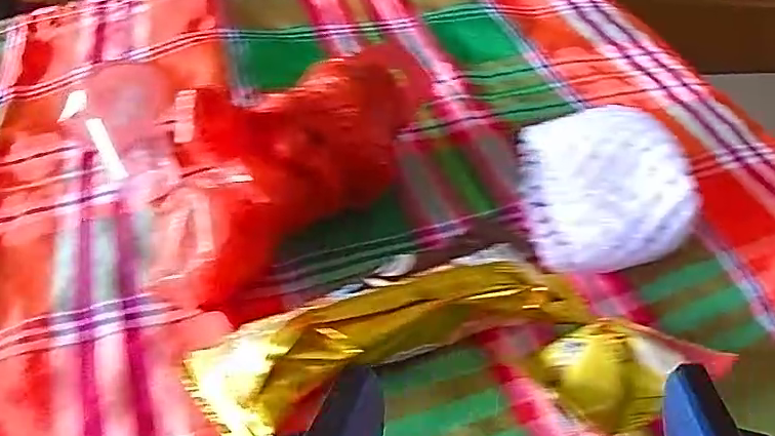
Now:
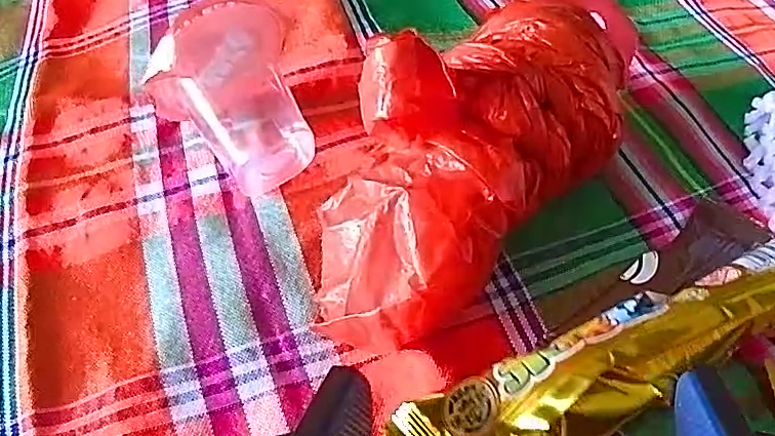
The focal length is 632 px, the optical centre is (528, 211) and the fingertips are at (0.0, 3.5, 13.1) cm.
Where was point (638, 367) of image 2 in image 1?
[339, 330]
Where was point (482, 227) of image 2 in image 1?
[254, 226]
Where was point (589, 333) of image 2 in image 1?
[314, 305]
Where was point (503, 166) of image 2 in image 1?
[277, 182]
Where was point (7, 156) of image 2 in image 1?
out of view
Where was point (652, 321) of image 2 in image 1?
[355, 298]
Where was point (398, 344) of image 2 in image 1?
[198, 306]
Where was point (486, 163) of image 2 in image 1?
[264, 180]
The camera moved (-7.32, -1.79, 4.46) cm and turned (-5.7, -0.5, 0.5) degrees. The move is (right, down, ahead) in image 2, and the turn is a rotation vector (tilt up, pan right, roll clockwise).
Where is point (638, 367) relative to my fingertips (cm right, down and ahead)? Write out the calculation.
Match in image 1: (339, 330)
Lens distortion: small
Corrected for the turn = (339, 330) rotated by (5.7, 0.5, -0.5) degrees = (348, 267)
Shift in x = 348 - 638 = -290 px
Pixels from centre = 348 - 528 = -180 px
Depth = (focal length * move right - pixels from centre * move ahead) / shift = (632 * (-7.32) - (-180) * 4.46) / (-290) = (-4626.24 - (-802.8)) / (-290) = -3823.44 / (-290) = 13.2 cm
Right of the camera = (x - centre x) * depth / focal length = (638 - 528) * 13.2 / 632 = 2.3 cm
Down from the camera = (y - centre y) * depth / focal length = (367 - 211) * 13.2 / 632 = 3.3 cm
Offset = (right, down, depth) - fingertips = (2.3, 3.3, 13.2) - (0.0, 3.5, 13.1) = (2.3, -0.2, 0.1) cm
Would the fingertips close on that exact spot? maybe
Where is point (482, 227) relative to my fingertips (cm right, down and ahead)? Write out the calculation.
Match in image 1: (254, 226)
Lens distortion: too large to triangulate
Depth: about 13.8 cm
Right of the camera = (x - centre x) * depth / focal length = (482 - 528) * 13.8 / 632 = -1.0 cm
Down from the camera = (y - centre y) * depth / focal length = (227 - 211) * 13.8 / 632 = 0.3 cm
Offset = (right, down, depth) - fingertips = (-1.0, 0.3, 13.8) - (0.0, 3.5, 13.1) = (-1.0, -3.2, 0.7) cm
Would the fingertips close on that exact spot? no
